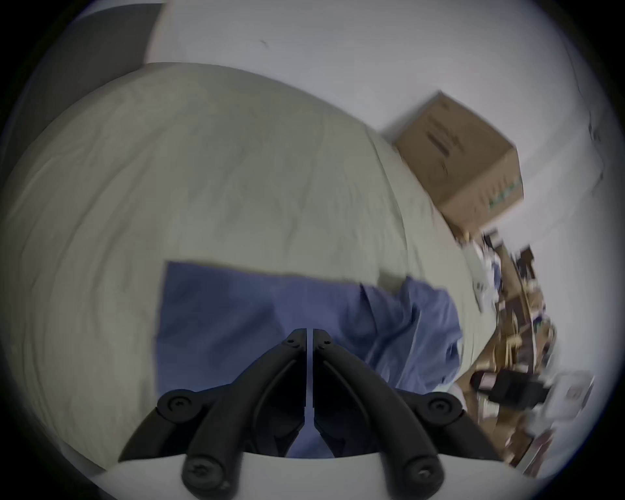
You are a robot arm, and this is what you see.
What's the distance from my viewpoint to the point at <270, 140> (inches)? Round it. Approximately 11 in.
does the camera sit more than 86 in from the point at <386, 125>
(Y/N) N
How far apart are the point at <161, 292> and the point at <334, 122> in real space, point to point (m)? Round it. Approximately 0.62 m.
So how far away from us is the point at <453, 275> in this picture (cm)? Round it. That's 39 cm.
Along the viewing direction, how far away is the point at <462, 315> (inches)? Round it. Its depth is about 13 in.
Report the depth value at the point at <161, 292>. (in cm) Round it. 12 cm, roughly.
